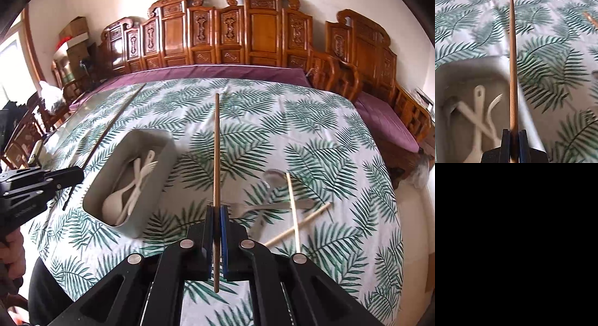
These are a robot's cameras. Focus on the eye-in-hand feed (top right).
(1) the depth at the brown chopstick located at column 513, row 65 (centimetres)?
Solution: Roughly 15.9 centimetres from the viewpoint.
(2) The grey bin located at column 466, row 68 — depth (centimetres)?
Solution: Estimated at 29.2 centimetres.
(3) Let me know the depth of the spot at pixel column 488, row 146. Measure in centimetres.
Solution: The camera is 24.1 centimetres from the spot at pixel column 488, row 146.
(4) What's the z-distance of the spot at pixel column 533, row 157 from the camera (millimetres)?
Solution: 91 millimetres.
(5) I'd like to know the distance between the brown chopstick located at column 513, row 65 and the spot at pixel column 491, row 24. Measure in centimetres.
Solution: Best guess: 32.5 centimetres.
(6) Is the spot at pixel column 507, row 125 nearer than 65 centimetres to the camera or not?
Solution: Yes
